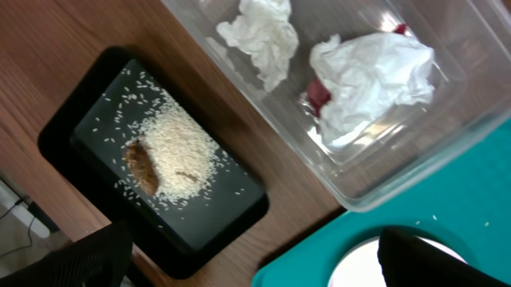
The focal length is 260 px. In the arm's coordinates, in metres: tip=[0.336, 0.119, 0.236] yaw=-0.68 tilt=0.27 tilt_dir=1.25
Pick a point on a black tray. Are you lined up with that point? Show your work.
Black tray: at (181, 234)
Spot straight below the gripper: (274, 132)
Gap right in the picture ≈ -0.132 m
Gap up in the picture ≈ -0.157 m
Picture right, in the arm's axes = (cos(yaw), sin(yaw)) = (cos(-0.68), sin(-0.68)) = (0.778, -0.629)
Picture up, in the arm's axes = (-sin(yaw), cos(yaw)) = (0.629, 0.778)
Move = gap right × picture right + gap up × picture up = -0.132 × (0.778, -0.629) + (-0.157) × (0.629, 0.778) = (-0.201, -0.039) m
Goal = tip + move = (0.336, 0.119) + (-0.201, -0.039) = (0.135, 0.080) m
Distance to move = √((-0.201)² + (-0.039)²) = 0.205 m
Lined up (within 0.02 m)? 0.205 ≥ 0.02, so no
